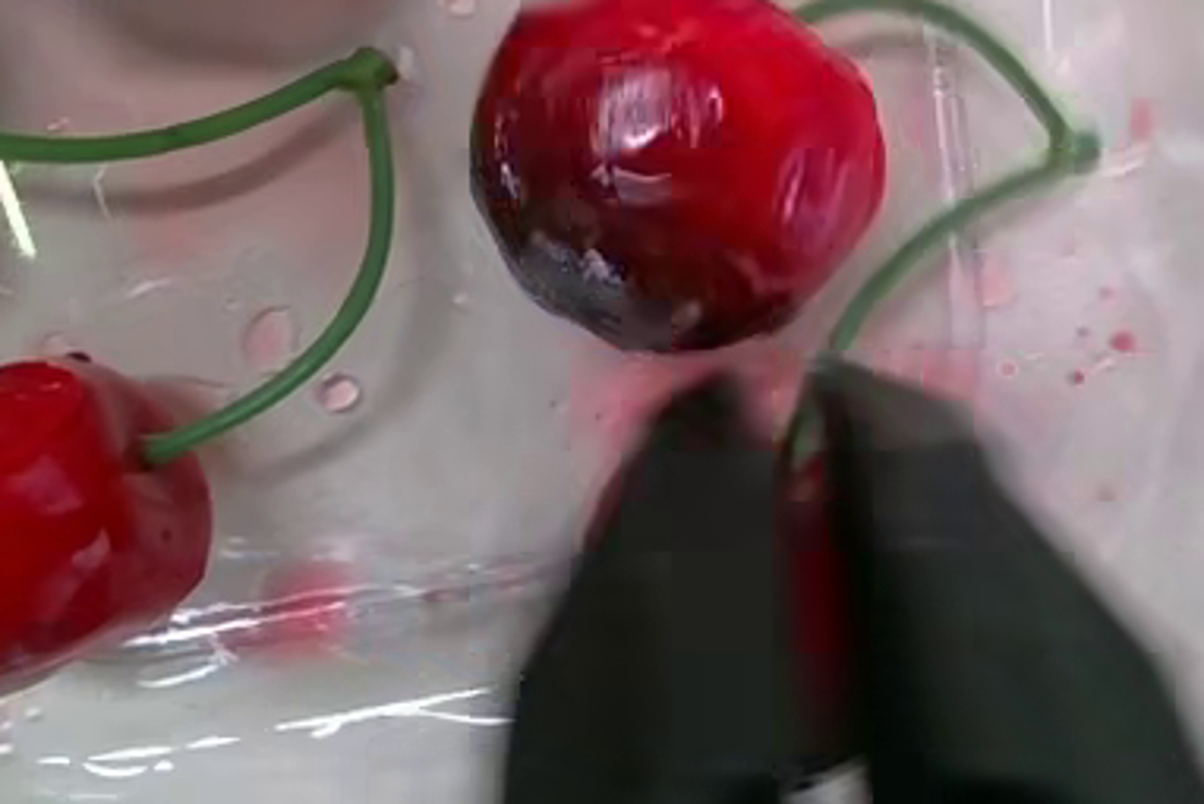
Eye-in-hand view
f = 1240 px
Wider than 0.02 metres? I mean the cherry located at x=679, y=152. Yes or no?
Yes.
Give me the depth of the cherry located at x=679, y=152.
0.087 metres.
